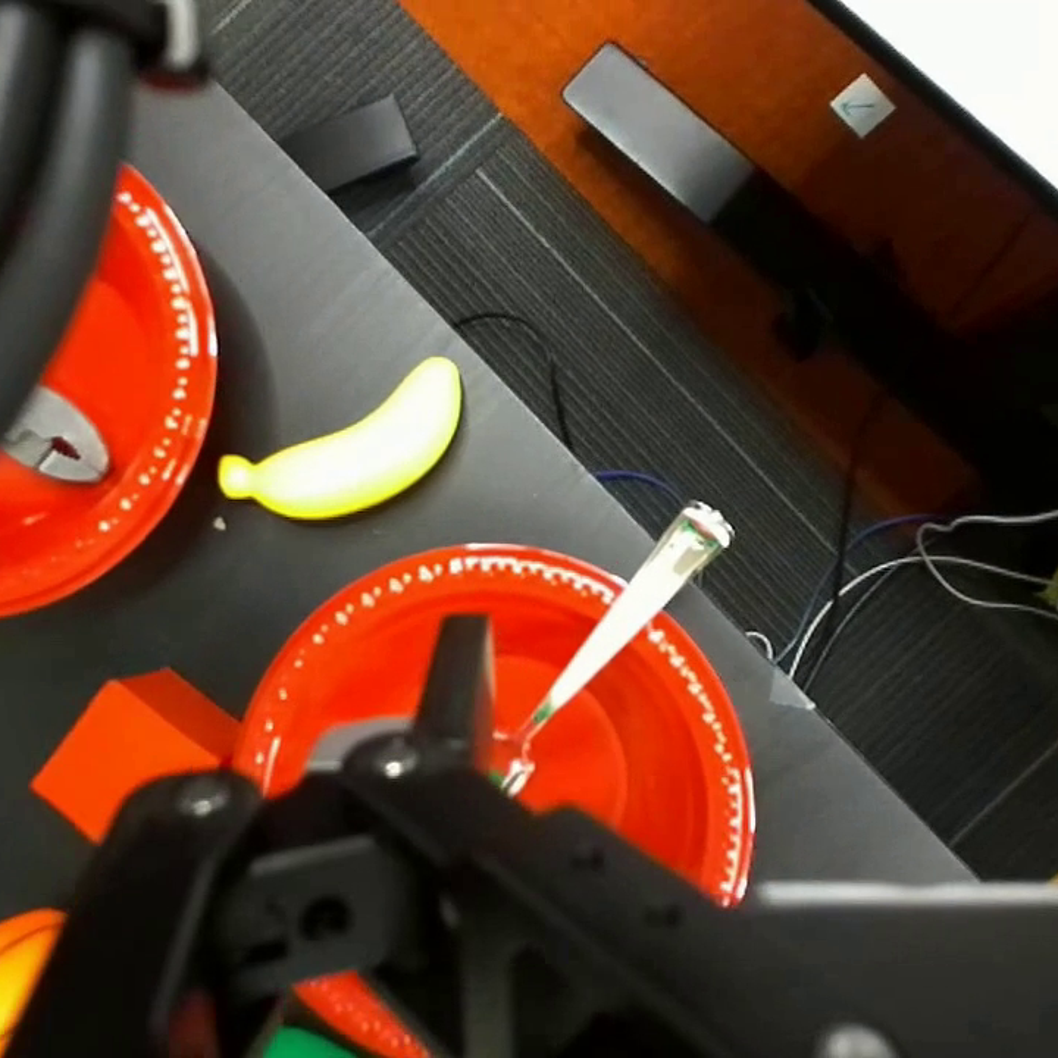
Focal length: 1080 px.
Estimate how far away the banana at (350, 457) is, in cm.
40.1
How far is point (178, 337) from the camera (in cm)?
37.1
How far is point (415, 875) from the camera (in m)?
0.104
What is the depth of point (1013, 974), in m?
0.087
